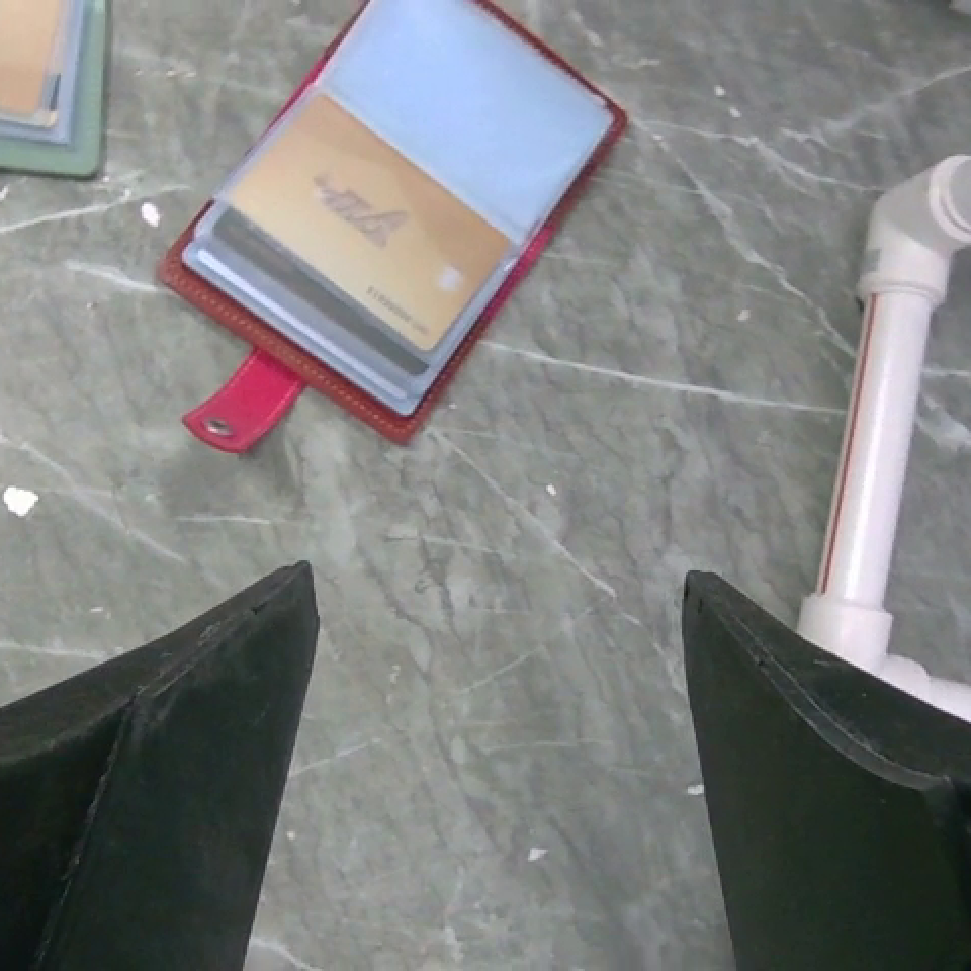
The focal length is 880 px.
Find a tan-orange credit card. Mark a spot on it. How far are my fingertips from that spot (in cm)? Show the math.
Where the fingertips would meet: pixel (493, 592), depth: about 14.9 cm
Tan-orange credit card: pixel (330, 191), depth: about 30.4 cm
Ahead = object depth - fingertip depth = 30.4 - 14.9 = 15.5 cm
Right of the fingertips: about -6.3 cm
Down from the fingertips: about -11.9 cm
Total distance = sqrt(ahead^2 + right^2 + down^2) = sqrt(15.5^2 + (-6.3)^2 + (-11.9)^2) = 20.5 cm
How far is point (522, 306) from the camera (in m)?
0.334
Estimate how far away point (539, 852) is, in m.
0.323
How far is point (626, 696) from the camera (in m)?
0.334
